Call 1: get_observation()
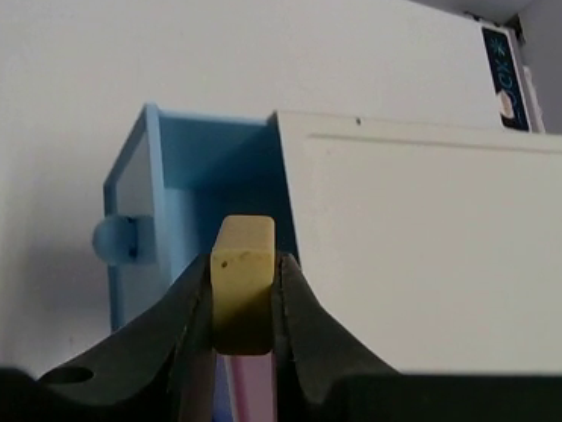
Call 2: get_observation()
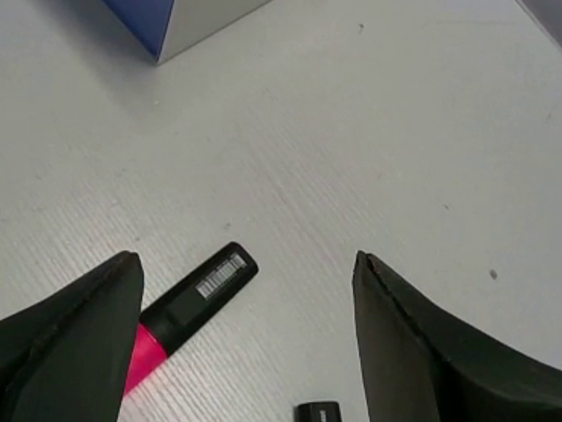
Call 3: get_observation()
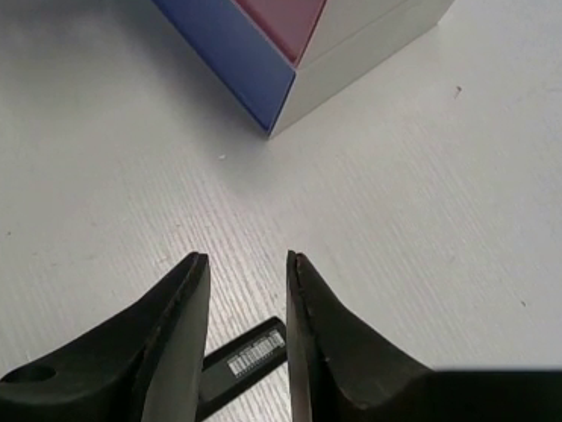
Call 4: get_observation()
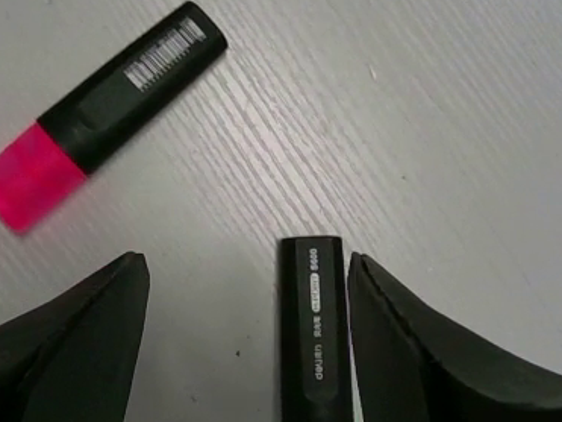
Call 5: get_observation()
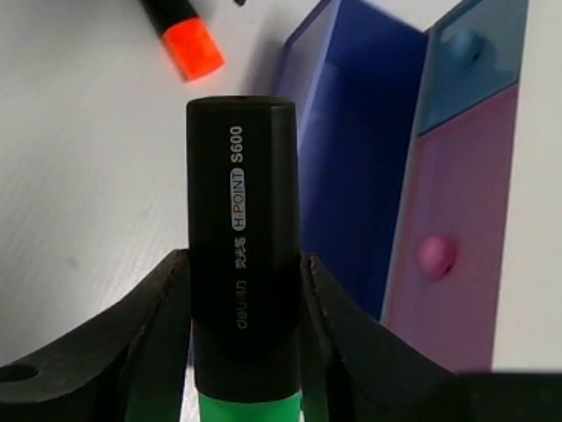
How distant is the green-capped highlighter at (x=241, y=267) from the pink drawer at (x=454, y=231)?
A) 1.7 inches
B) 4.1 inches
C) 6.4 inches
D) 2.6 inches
C)
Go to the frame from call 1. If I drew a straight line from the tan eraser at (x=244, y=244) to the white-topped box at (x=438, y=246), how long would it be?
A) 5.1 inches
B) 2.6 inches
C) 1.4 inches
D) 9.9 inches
A)
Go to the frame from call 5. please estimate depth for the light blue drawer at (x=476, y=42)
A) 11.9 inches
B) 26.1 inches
A)
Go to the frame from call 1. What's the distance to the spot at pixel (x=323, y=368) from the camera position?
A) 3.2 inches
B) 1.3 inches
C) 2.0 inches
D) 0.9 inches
A)
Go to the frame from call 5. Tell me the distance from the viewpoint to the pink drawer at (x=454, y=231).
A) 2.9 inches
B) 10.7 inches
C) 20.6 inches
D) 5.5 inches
B)
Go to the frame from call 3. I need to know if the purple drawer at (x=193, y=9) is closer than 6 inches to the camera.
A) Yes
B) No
B)
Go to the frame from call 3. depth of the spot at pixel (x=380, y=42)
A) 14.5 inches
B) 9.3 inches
A)
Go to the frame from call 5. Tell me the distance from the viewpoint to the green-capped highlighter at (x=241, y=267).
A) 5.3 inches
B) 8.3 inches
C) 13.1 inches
A)
